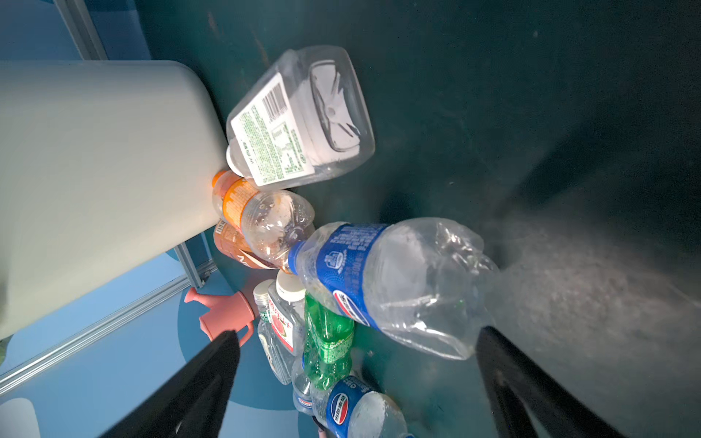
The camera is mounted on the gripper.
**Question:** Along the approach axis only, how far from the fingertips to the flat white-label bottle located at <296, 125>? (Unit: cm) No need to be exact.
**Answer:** 7 centimetres ahead.

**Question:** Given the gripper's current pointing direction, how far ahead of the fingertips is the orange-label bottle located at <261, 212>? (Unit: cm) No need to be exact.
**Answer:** About 12 centimetres along the axis.

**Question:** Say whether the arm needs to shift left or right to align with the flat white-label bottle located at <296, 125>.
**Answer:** Left for the flat white-label bottle located at <296, 125>.

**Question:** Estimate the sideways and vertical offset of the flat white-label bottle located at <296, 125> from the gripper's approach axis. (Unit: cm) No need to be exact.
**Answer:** Move the gripper 3 centimetres left and 6 centimetres up.

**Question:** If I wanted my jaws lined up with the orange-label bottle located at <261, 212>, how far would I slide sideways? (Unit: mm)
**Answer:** From here, 74 millimetres left.

